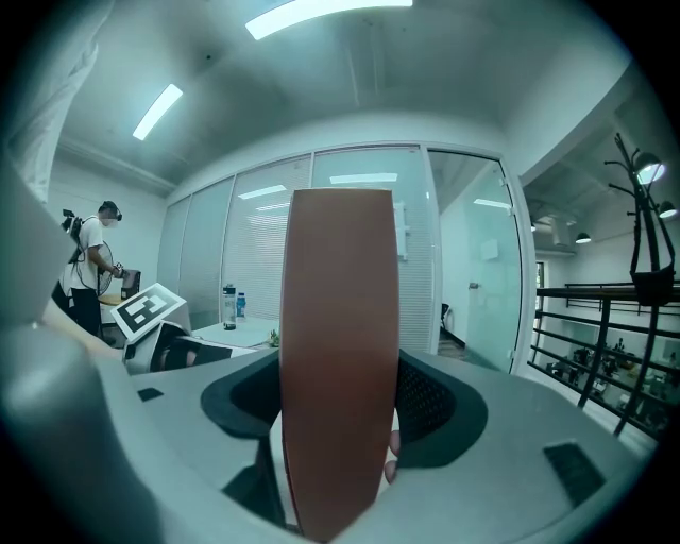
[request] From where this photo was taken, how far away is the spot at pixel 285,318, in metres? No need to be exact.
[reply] That's 0.08 m.
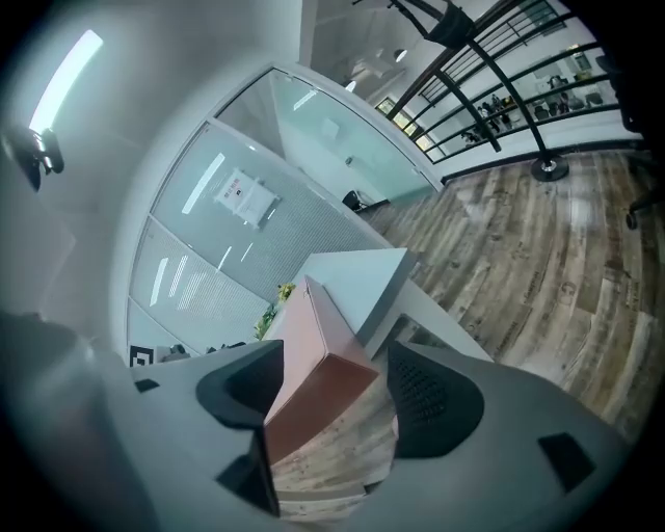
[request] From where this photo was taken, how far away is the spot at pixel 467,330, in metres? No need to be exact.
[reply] That's 0.60 m.
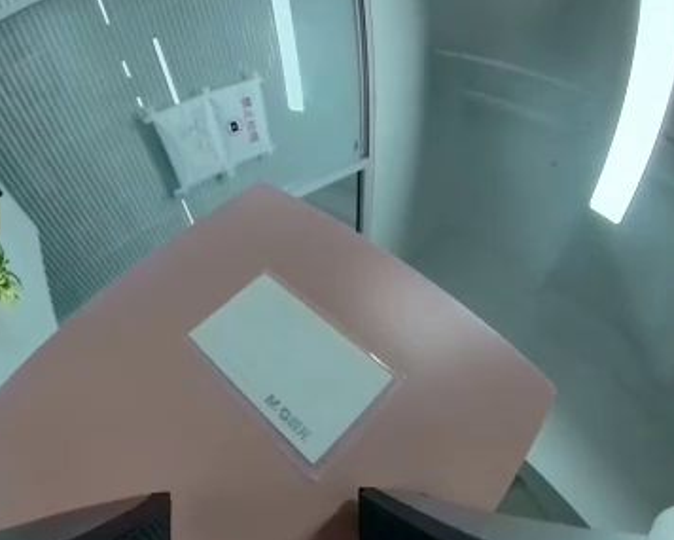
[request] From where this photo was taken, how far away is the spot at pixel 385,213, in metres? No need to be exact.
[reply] That's 2.22 m.
